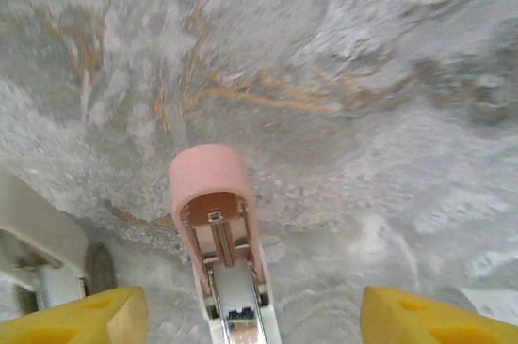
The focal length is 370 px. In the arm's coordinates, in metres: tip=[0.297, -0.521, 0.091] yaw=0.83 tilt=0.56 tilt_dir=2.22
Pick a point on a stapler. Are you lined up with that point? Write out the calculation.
Stapler: at (223, 254)
Where the gripper would land: (240, 275)
Error right in the picture ~ -0.007 m
Error up in the picture ~ 0.009 m
Picture right, in the arm's axes = (cos(yaw), sin(yaw)) = (cos(0.83), sin(0.83)) = (0.675, 0.738)
Picture up, in the arm's axes = (-sin(yaw), cos(yaw)) = (-0.738, 0.675)
Move = error right * picture right + error up * picture up = -0.007 * (0.675, 0.738) + 0.009 * (-0.738, 0.675) = (-0.011, 0.001) m
New position = tip + move = (0.297, -0.521) + (-0.011, 0.001) = (0.286, -0.520) m
Length of the move = sqrt((-0.011)**2 + 0.001**2) = 0.011 m
Lined up (within 0.02 m)? 0.011 < 0.02, so yes
